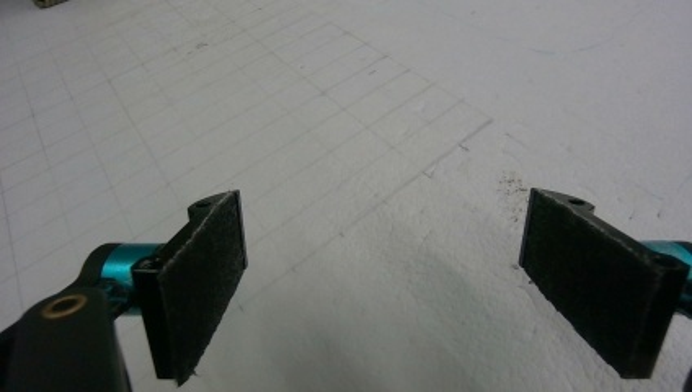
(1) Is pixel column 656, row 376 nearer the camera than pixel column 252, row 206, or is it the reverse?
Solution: Pixel column 656, row 376.
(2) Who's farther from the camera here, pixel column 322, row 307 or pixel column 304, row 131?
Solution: Pixel column 304, row 131.
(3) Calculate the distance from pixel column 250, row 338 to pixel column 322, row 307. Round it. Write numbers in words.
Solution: Three centimetres.
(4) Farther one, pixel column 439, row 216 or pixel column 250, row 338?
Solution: Pixel column 439, row 216.
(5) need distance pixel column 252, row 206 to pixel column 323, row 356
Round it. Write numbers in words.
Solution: Seven centimetres.
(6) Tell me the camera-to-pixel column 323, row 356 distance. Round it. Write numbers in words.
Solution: Twelve centimetres.
